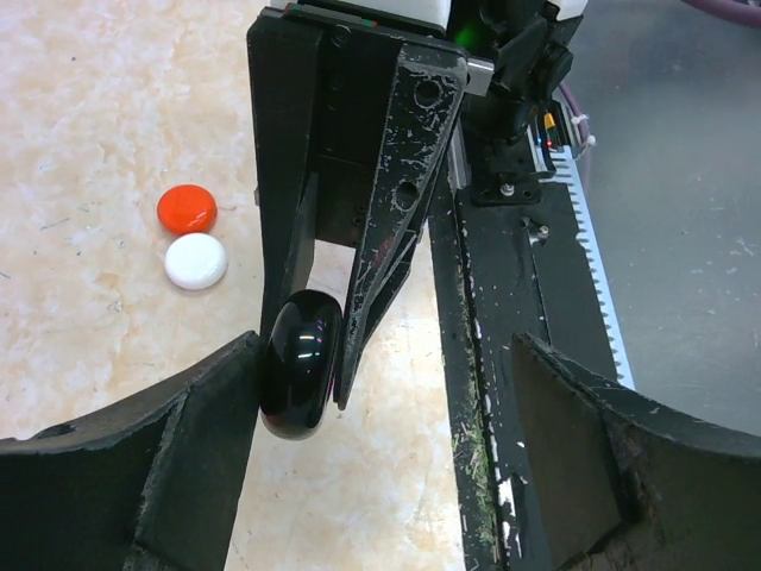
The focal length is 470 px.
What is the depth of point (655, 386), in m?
0.386
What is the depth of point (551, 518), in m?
0.113
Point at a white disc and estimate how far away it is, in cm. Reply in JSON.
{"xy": [196, 256], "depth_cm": 37.9}
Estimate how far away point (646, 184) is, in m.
0.476
